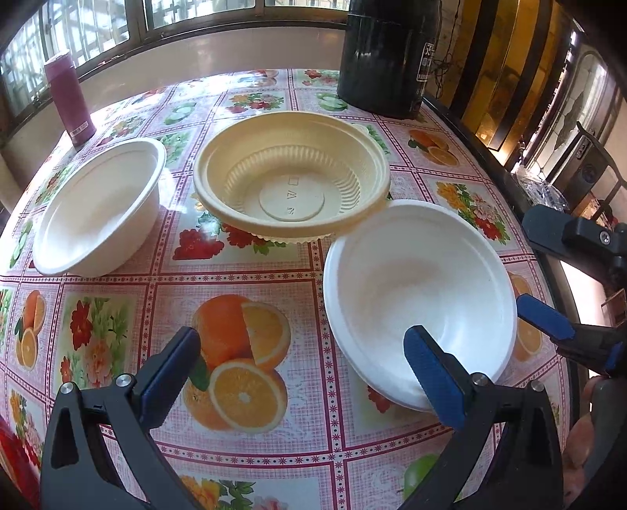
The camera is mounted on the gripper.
**Question:** i need the depth for the point at x=431, y=320
(in m)
**Answer:** About 0.151 m.

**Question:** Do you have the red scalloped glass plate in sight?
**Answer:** No.

**Question:** Depth of the ribbed cream plastic bowl at x=292, y=182 from the viewer in m?
**Answer:** About 0.211 m.

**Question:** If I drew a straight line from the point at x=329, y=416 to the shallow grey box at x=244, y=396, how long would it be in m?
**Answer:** I'd need a view that shows the shallow grey box, and this one doesn't.

**Question:** Please tell me the depth of the table at x=251, y=283 as seen from the camera. (in m)
**Answer:** About 0.163 m.

**Question:** Where in the image can you see a round white foam bowl?
**Answer:** x=419, y=297

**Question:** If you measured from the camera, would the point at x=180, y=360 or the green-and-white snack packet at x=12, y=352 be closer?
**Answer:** I can't tell, because I don't see any green-and-white snack packet.

**Question:** Estimate how far from the lens the point at x=481, y=341 is. (in m)
**Answer:** About 0.116 m.

